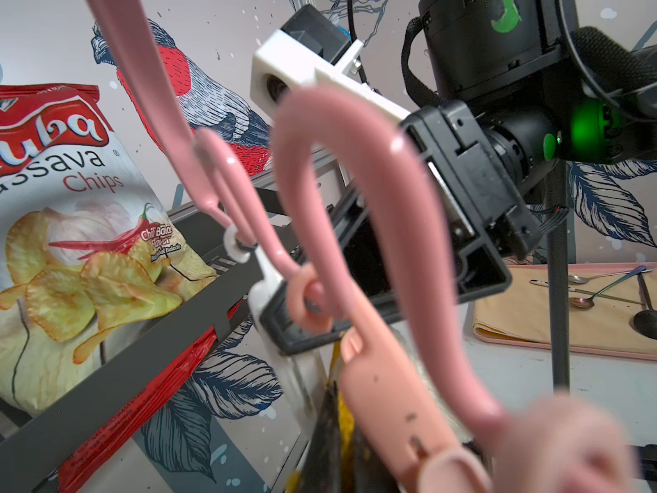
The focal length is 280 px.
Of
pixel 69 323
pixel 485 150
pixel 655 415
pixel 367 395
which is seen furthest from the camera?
pixel 655 415

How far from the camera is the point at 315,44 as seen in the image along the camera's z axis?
12.8 cm

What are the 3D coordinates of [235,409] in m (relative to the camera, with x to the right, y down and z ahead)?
(-0.149, 0.245, 0.459)

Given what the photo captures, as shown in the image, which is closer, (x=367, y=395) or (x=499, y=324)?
(x=367, y=395)

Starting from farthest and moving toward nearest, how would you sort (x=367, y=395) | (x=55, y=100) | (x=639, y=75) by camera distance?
(x=55, y=100) > (x=639, y=75) > (x=367, y=395)

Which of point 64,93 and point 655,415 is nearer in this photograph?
point 64,93

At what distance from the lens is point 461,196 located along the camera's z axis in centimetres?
8.8

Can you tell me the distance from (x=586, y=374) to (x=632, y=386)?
0.051 m

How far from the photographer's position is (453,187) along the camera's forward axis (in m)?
0.088

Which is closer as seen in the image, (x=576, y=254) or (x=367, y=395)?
(x=367, y=395)

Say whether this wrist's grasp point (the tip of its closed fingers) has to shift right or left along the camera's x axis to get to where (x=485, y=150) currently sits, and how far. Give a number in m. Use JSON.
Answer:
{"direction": "right", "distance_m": 0.053}

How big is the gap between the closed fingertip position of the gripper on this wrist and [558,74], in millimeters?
184

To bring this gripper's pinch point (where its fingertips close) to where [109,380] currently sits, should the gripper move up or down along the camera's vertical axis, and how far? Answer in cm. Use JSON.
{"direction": "down", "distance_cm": 2.7}

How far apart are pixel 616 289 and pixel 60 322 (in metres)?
0.846

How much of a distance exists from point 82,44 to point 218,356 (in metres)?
0.413

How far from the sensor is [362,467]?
0.211ft

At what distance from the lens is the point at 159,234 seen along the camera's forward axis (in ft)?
0.816

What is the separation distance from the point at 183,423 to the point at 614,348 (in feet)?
2.228

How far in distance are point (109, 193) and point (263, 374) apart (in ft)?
1.291

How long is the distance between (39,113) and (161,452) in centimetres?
37.0

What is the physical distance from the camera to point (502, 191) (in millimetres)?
96

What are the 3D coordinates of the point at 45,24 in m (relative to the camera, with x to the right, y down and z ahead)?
(-0.297, -0.219, 0.300)

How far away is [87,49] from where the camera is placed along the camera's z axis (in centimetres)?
32.8

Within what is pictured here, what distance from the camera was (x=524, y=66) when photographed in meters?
0.134

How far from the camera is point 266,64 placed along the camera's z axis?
0.134 metres

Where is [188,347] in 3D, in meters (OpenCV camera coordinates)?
(-0.110, 0.074, 0.224)

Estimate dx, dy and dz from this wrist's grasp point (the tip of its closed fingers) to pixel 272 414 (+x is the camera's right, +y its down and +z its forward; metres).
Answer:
(-0.106, 0.236, 0.418)
